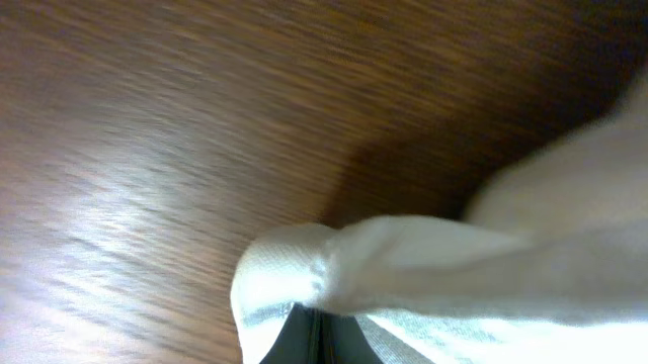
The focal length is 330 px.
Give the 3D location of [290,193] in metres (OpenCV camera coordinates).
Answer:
(-0.009, 0.003, 0.088)

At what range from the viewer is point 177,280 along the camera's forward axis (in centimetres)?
10.4

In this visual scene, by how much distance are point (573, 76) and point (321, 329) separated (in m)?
0.075

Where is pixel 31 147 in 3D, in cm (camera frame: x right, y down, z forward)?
(-8.1, -1.0, 9.0)

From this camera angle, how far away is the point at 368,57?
72 millimetres

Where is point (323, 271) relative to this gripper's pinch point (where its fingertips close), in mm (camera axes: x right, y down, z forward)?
(0, -10, -8)

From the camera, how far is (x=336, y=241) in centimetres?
8.8

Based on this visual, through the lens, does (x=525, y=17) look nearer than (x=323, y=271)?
Yes

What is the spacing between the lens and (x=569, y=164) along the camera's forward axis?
0.076 metres

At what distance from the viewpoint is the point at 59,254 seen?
0.105m

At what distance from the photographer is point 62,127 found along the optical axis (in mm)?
87

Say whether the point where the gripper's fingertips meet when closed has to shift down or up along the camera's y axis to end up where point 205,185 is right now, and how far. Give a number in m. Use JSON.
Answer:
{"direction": "up", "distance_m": 0.033}

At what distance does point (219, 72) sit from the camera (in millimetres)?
77

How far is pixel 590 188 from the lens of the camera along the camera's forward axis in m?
0.077

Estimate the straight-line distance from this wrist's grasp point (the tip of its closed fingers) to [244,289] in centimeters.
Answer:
2.4

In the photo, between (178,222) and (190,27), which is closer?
(190,27)

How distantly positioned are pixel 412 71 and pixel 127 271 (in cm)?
10.4

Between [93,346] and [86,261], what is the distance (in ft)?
0.137

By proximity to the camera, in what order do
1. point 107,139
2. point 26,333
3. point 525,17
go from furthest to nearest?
point 26,333 > point 107,139 > point 525,17

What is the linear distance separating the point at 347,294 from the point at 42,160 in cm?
9.3

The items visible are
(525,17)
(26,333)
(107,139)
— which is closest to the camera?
(525,17)

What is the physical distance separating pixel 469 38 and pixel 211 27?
5.6 cm

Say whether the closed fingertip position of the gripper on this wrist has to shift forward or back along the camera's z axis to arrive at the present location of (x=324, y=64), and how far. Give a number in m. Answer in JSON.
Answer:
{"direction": "back", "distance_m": 0.022}

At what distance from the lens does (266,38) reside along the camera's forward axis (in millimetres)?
73

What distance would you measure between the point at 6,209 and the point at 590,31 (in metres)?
0.160

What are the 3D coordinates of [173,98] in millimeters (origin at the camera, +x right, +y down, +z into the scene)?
(-37, -21, 80)

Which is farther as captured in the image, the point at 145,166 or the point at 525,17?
the point at 145,166
